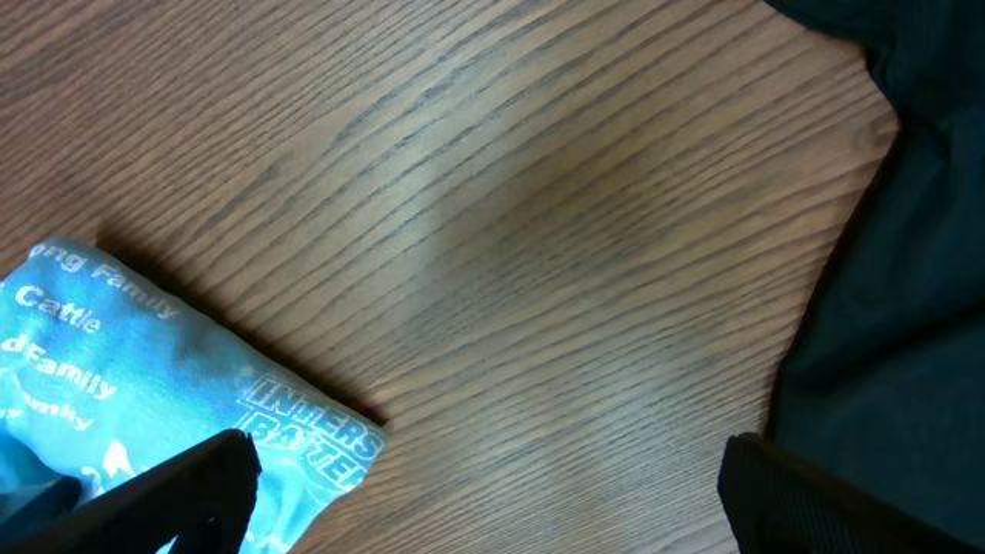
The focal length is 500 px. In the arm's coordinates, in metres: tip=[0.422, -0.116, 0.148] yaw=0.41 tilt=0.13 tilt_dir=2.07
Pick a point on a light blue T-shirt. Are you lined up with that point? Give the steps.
Light blue T-shirt: at (131, 377)
Going straight down, the gripper lands at: (493, 253)
Offset right in the image ~ -0.166 m
Offset up in the image ~ -0.051 m
Image right, in the arm's axes = (cos(yaw), sin(yaw)) = (cos(0.41), sin(0.41)) = (0.917, 0.399)
Image up, in the arm's axes = (-sin(yaw), cos(yaw)) = (-0.399, 0.917)
Move = offset right * image right + offset up * image up = -0.166 * (0.917, 0.399) + (-0.051) * (-0.399, 0.917) = (-0.132, -0.113) m
Goal = tip + move = (0.422, -0.116) + (-0.132, -0.113) = (0.290, -0.229) m
Distance to move = sqrt((-0.132)**2 + (-0.113)**2) = 0.174 m
Lined up (within 0.02 m)? 0.174 >= 0.02, so no
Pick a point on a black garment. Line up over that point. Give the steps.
Black garment: at (878, 414)
Going straight down, the gripper lands at: (493, 253)
Offset right in the image ~ 0.199 m
Offset up in the image ~ -0.083 m
Image right, in the arm's axes = (cos(yaw), sin(yaw)) = (cos(0.41), sin(0.41)) = (0.917, 0.399)
Image up, in the arm's axes = (-sin(yaw), cos(yaw)) = (-0.399, 0.917)
Move = offset right * image right + offset up * image up = 0.199 * (0.917, 0.399) + (-0.083) * (-0.399, 0.917) = (0.216, 0.003) m
Goal = tip + move = (0.422, -0.116) + (0.216, 0.003) = (0.638, -0.113) m
Distance to move = sqrt(0.216**2 + 0.003**2) = 0.216 m
Already lined up (within 0.02 m)? 0.216 >= 0.02, so no
